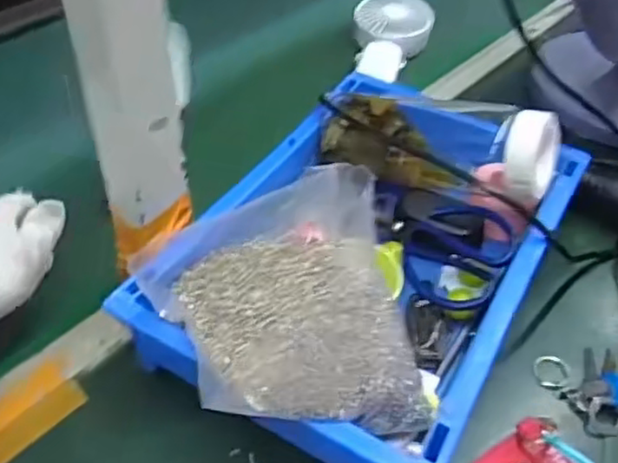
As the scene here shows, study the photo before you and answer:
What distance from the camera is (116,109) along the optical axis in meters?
0.385

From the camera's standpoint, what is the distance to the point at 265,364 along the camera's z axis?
1.206ft

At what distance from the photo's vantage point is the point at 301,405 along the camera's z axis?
358 millimetres

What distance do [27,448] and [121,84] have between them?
23.2 centimetres

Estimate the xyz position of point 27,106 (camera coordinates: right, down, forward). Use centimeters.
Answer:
(-31.4, -14.2, 77.5)

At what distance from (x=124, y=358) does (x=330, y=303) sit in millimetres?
176

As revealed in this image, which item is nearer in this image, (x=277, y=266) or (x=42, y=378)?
(x=277, y=266)

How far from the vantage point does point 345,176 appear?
1.239ft

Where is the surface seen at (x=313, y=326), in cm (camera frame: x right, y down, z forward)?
(0.3, 5.1, 37.6)

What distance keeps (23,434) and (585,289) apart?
0.416 m

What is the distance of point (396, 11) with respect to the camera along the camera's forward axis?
2.460 ft

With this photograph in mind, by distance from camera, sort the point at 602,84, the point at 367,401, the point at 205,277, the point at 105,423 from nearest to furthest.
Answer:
the point at 367,401
the point at 205,277
the point at 105,423
the point at 602,84

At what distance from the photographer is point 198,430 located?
0.452m

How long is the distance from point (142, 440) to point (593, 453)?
0.968ft

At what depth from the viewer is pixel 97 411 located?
1.500 feet

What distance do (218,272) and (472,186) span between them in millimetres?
203

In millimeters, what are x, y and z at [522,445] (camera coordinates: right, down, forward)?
(133, 133, 426)

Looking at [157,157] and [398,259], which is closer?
[157,157]

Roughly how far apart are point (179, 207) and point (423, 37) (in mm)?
418

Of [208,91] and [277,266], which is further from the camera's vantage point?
[208,91]

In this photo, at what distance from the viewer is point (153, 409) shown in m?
0.459

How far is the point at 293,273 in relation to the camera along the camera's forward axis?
395 millimetres

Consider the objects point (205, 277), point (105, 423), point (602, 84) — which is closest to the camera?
point (205, 277)
